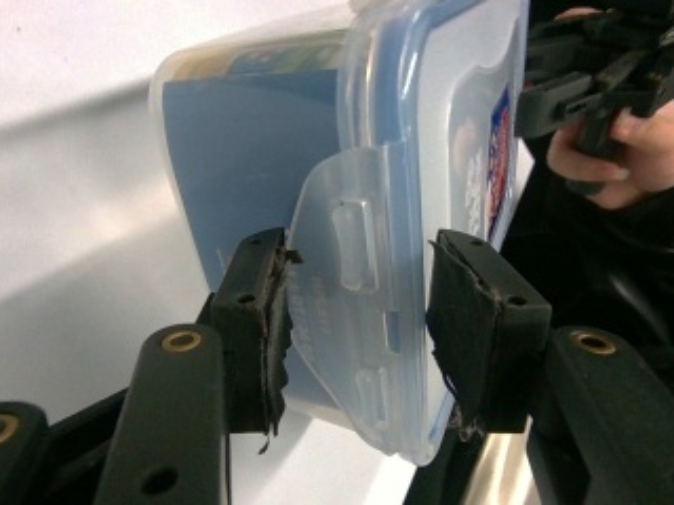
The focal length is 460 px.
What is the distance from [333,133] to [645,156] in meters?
0.287

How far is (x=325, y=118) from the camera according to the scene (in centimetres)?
10.0

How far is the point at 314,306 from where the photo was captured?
0.133 m

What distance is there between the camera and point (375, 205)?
0.099 metres

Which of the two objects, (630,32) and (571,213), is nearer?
(630,32)

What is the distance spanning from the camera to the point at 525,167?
0.492 m

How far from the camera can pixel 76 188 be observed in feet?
0.476

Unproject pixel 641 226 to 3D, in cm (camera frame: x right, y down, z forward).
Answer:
(23.6, -2.1, 36.3)

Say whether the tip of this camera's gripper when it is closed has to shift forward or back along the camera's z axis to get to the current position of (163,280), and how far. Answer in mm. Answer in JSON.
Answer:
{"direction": "forward", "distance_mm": 41}

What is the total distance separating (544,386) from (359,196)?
0.051 meters

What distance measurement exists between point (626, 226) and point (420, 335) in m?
0.330

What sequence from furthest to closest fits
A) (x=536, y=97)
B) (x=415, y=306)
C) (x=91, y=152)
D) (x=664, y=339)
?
1. (x=664, y=339)
2. (x=536, y=97)
3. (x=91, y=152)
4. (x=415, y=306)

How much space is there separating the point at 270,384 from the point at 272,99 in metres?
0.065

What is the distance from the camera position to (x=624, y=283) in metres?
0.400

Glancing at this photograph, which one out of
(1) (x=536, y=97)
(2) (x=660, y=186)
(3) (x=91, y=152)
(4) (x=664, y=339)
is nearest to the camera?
(3) (x=91, y=152)

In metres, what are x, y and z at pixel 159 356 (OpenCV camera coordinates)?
(-0.027, 0.015, 0.067)

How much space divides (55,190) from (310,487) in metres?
0.174

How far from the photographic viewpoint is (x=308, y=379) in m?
0.165

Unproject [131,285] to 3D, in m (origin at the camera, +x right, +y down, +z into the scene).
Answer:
(-0.067, 0.011, 0.146)

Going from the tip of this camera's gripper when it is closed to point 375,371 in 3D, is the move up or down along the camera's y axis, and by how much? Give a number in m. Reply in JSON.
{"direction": "down", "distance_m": 0.027}

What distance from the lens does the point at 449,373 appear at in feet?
0.320

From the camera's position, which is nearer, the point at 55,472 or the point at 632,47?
the point at 55,472

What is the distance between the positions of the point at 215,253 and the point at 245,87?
0.064 m

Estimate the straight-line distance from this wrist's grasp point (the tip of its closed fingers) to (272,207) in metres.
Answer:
0.035

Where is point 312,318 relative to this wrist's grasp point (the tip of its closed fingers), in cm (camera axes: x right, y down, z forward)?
(-1.2, 1.2, 2.3)

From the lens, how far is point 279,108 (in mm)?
108

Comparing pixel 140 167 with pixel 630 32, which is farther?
pixel 630 32
